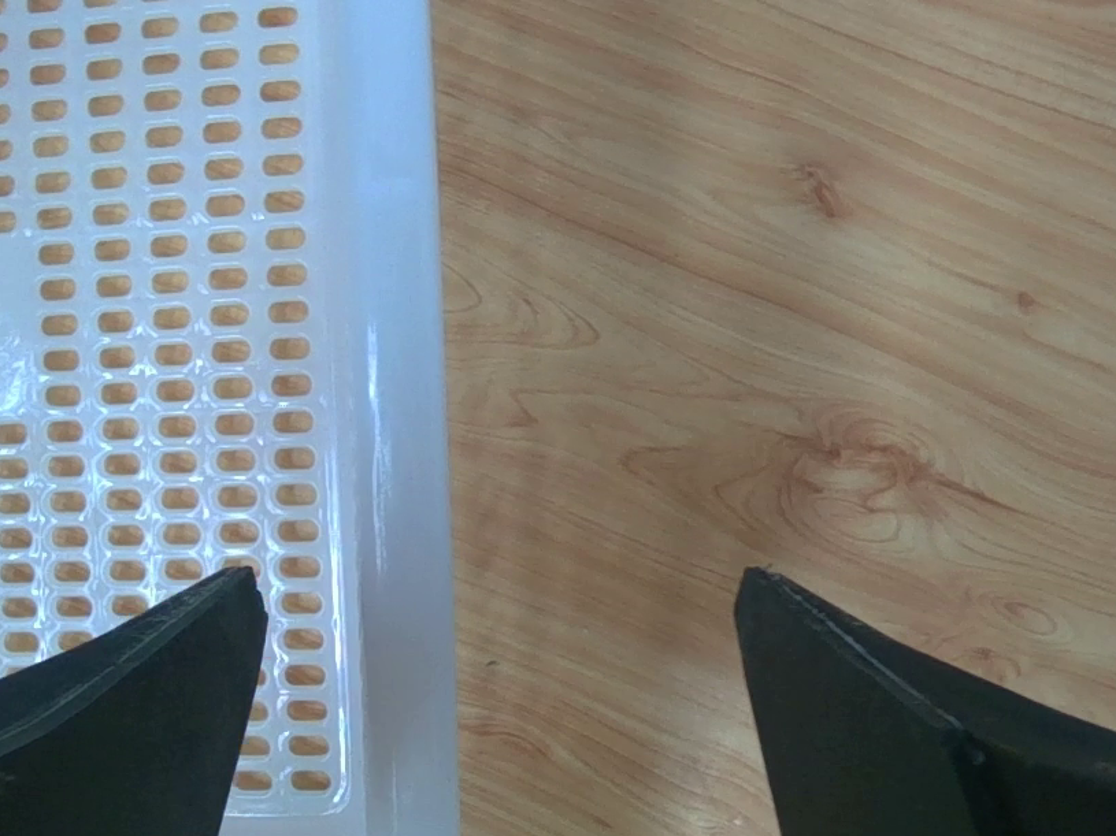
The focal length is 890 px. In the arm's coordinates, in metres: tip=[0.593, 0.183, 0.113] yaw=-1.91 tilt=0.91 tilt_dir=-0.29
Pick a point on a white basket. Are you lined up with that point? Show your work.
White basket: at (40, 367)
Going straight down, the gripper lands at: (521, 562)
Error right in the image: about -0.133 m
Error up in the image: about 0.054 m
Image right, in the arm's axes = (cos(yaw), sin(yaw)) = (cos(-1.91), sin(-1.91)) = (-0.333, -0.943)
Image up, in the arm's axes = (-sin(yaw), cos(yaw)) = (0.943, -0.333)
Move = error right * image right + error up * image up = -0.133 * (-0.333, -0.943) + 0.054 * (0.943, -0.333) = (0.095, 0.107) m
Target = tip + move = (0.593, 0.183) + (0.095, 0.107) = (0.688, 0.290) m
Length of the move = sqrt(0.095^2 + 0.107^2) = 0.143 m
Lined up (within 0.02 m)? 0.143 >= 0.02, so no
